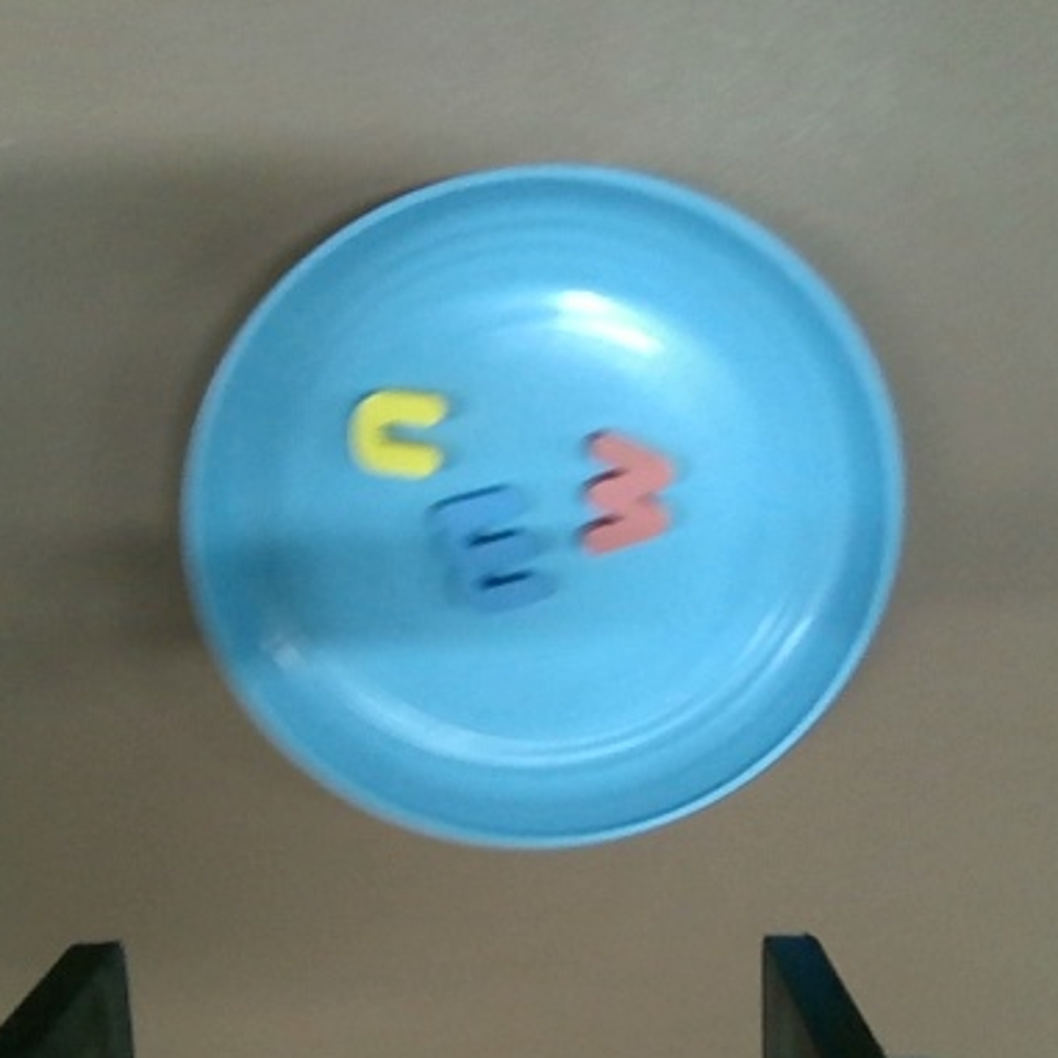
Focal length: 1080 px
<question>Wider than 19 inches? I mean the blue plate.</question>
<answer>No.</answer>
